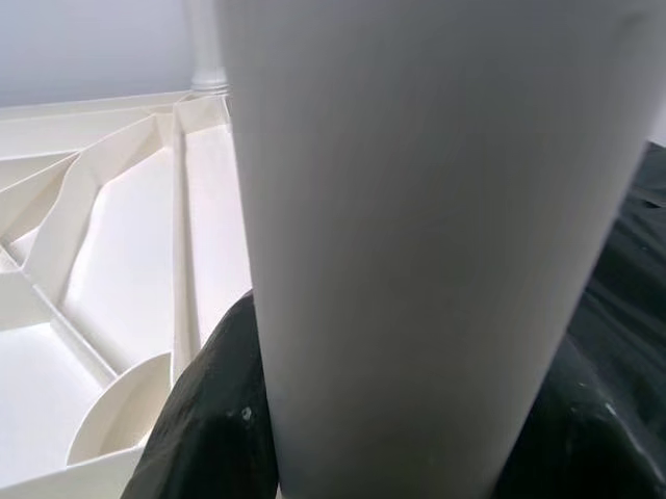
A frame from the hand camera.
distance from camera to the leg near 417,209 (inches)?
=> 2.0 inches
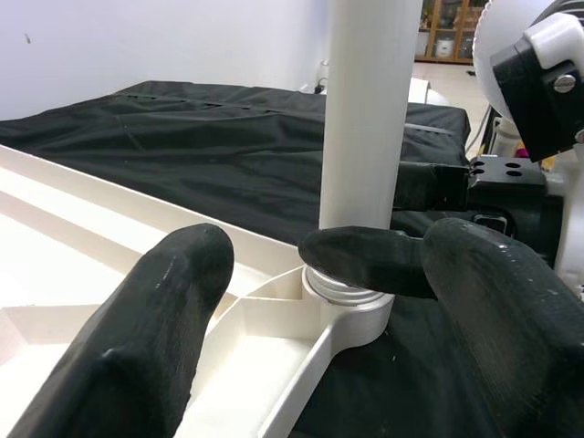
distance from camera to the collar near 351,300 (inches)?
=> 7.2 inches
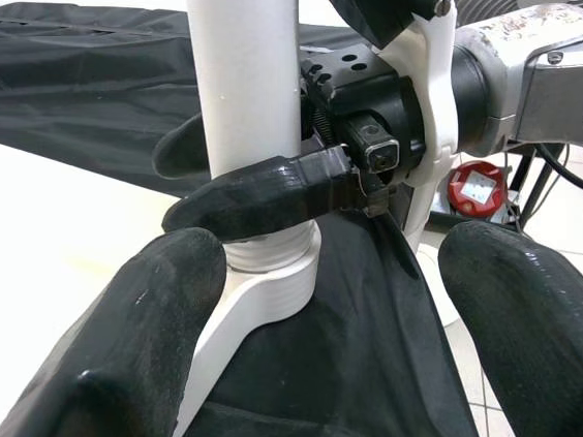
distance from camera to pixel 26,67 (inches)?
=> 16.8 inches
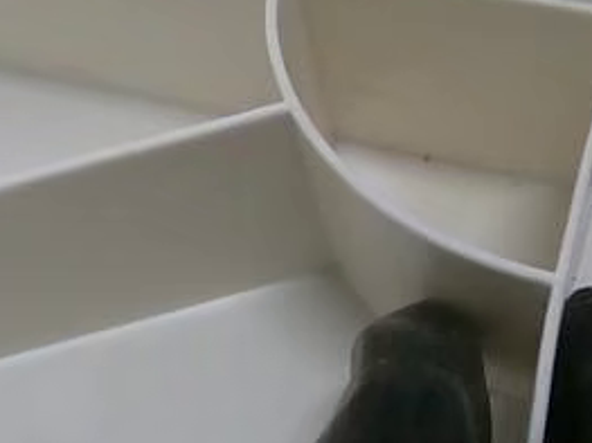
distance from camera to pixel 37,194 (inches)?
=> 4.3 inches
